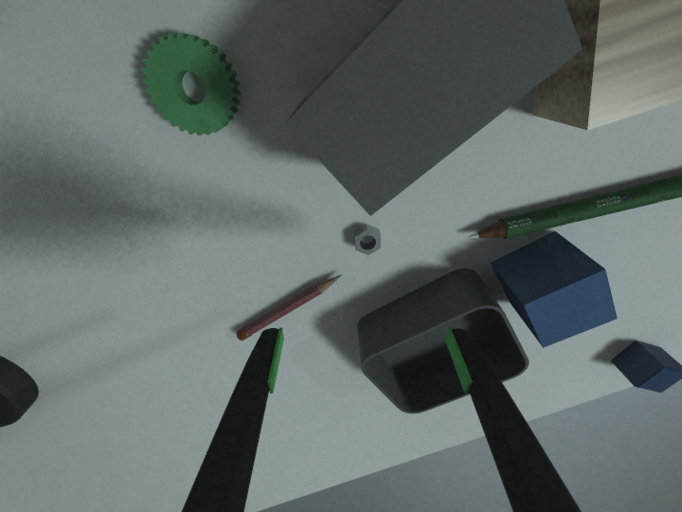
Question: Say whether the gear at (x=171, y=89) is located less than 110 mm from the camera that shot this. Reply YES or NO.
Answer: NO

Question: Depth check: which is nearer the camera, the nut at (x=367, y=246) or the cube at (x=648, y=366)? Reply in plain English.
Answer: Of the nut at (x=367, y=246) and the cube at (x=648, y=366), the camera is closer to the nut.

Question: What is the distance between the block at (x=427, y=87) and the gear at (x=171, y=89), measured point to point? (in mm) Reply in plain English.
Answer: The distance separating the block at (x=427, y=87) and the gear at (x=171, y=89) is roughly 118 mm.

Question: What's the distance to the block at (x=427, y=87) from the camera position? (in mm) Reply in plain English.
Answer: In this image, the depth of the block at (x=427, y=87) is roughly 101 mm.

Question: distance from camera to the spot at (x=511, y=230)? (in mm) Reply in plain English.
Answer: The distance between the lens and the spot at (x=511, y=230) is 186 mm.

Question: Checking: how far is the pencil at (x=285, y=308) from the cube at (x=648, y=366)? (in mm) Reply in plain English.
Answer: The distance of the pencil at (x=285, y=308) from the cube at (x=648, y=366) is about 291 mm.

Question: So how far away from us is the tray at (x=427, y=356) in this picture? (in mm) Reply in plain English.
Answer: From where the picture was taken, the tray at (x=427, y=356) is about 260 mm away.

